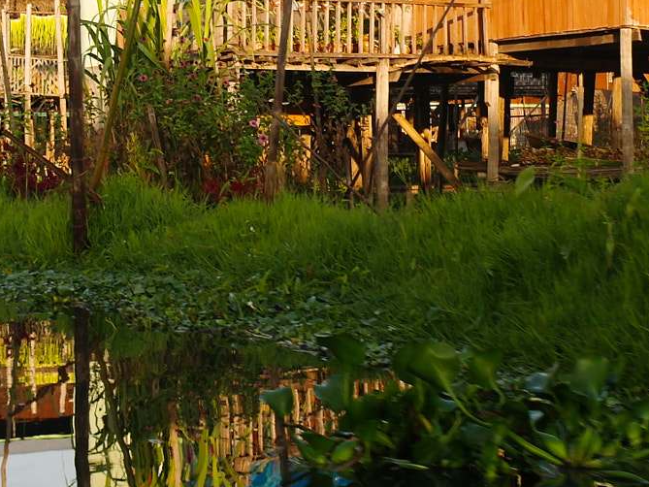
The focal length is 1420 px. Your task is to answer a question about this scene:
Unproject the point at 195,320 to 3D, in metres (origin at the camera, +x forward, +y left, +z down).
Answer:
(11.22, 1.01, 0.60)

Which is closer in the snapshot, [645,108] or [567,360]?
[567,360]

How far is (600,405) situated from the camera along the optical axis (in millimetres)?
6492

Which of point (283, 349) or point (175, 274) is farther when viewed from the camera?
point (175, 274)

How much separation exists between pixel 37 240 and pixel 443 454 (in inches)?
357

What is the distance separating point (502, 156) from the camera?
25.5 metres

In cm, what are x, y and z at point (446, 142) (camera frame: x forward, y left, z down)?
(2681, -231, -192)

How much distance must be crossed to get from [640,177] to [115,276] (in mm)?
5434

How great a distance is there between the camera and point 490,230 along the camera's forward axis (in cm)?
1004

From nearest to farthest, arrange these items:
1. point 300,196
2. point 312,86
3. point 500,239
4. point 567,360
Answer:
point 567,360 < point 500,239 < point 300,196 < point 312,86

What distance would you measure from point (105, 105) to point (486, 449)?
11.7 metres

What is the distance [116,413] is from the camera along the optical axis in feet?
25.8

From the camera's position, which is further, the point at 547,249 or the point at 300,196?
the point at 300,196

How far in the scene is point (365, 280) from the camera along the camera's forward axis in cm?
1114

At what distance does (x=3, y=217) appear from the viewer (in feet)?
51.5

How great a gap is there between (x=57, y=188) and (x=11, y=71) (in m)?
10.0

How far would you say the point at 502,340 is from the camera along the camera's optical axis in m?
8.59

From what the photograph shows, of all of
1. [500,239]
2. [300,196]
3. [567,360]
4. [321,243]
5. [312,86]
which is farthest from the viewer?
[312,86]

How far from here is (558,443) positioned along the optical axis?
6343mm

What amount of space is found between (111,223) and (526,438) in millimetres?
8303

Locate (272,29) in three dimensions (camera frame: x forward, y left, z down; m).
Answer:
(17.72, 0.66, -2.68)

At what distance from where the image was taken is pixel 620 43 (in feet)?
62.5

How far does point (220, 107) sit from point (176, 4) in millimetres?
2253
